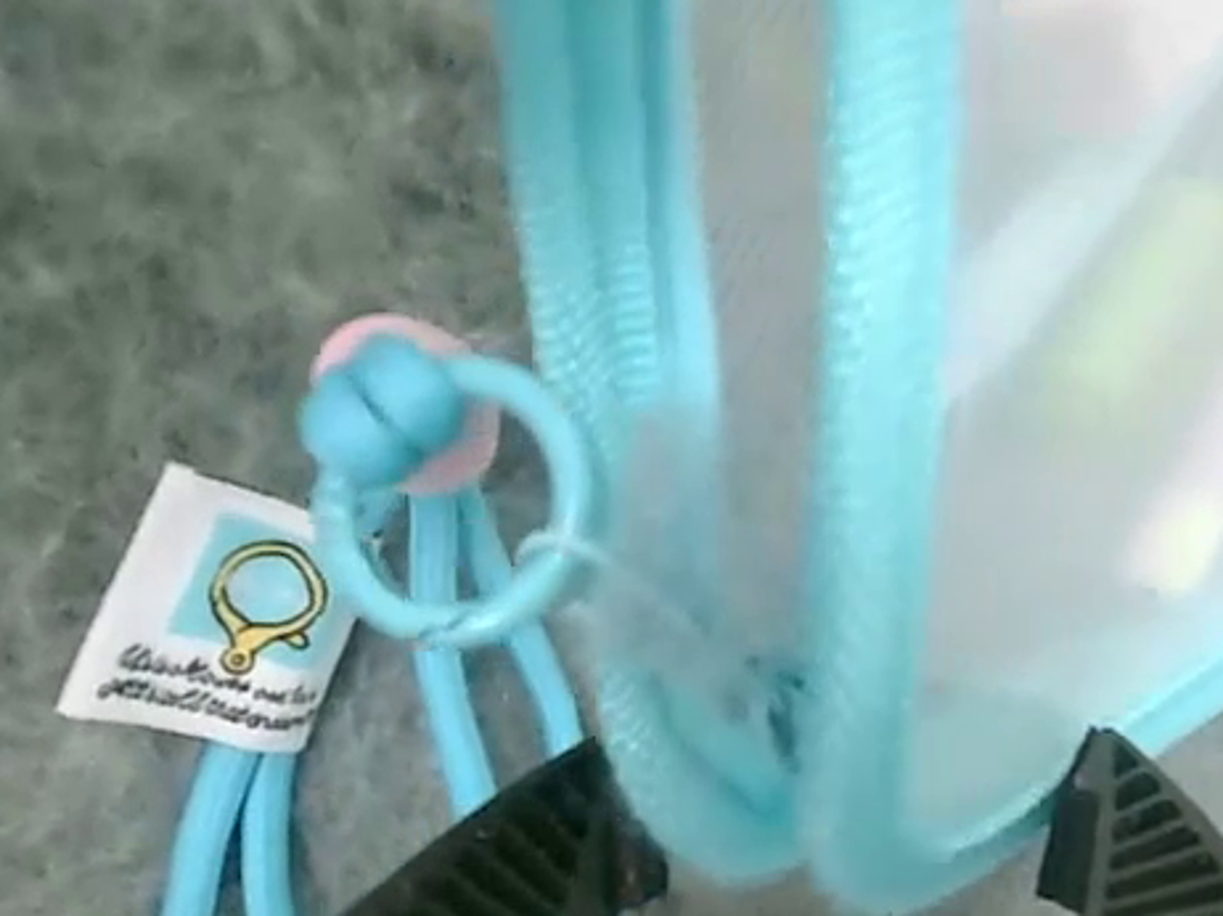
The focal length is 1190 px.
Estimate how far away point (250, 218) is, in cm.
14.4
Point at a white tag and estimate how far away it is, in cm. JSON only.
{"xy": [218, 634], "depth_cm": 14.4}
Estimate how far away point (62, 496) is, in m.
0.137
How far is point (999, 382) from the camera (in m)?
0.177
